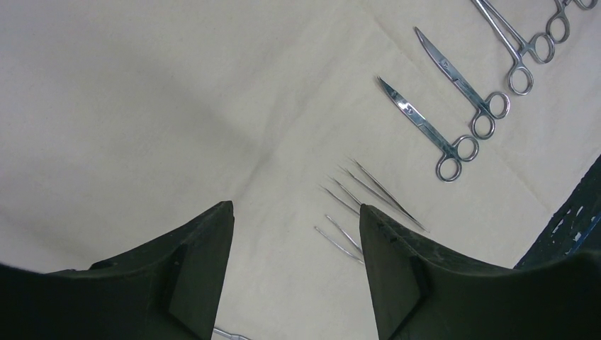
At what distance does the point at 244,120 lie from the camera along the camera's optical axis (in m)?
0.252

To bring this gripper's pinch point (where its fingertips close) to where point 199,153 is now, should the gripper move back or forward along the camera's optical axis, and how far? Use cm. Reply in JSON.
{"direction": "forward", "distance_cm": 9.9}

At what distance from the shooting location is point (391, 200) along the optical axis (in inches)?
11.79

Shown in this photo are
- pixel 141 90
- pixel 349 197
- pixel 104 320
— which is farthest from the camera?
pixel 349 197

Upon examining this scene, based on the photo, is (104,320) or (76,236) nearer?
(104,320)

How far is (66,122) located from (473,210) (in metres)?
0.379

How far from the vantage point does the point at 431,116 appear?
29.1 centimetres

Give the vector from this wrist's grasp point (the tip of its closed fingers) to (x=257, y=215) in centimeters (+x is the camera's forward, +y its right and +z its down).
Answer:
(12.1, -3.5, 2.1)

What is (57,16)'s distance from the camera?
210 mm

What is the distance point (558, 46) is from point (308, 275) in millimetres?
344

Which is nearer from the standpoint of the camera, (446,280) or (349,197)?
(446,280)

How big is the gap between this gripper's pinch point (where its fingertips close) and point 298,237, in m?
0.141

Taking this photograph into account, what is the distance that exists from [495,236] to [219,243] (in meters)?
0.334

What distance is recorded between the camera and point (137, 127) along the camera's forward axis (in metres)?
0.234

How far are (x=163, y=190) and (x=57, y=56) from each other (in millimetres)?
119

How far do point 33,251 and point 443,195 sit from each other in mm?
363

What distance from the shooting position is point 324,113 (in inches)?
10.50

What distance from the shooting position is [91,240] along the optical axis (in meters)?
0.242

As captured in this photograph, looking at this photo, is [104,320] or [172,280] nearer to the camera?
[104,320]

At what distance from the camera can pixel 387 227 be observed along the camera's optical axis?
0.350 feet

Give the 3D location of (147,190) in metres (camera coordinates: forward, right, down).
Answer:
(0.245, -0.122, 0.015)

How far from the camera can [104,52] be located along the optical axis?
0.220 metres

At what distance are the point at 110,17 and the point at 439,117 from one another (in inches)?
11.25

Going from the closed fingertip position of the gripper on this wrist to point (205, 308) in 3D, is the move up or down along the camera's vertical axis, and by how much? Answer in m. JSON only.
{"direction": "down", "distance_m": 0.030}

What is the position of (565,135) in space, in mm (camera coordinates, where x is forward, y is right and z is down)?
(335, 293, -40)

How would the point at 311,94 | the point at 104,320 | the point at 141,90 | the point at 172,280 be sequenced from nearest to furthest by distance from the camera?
1. the point at 104,320
2. the point at 172,280
3. the point at 141,90
4. the point at 311,94

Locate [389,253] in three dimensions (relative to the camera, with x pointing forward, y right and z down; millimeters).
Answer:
(99, 29, 27)
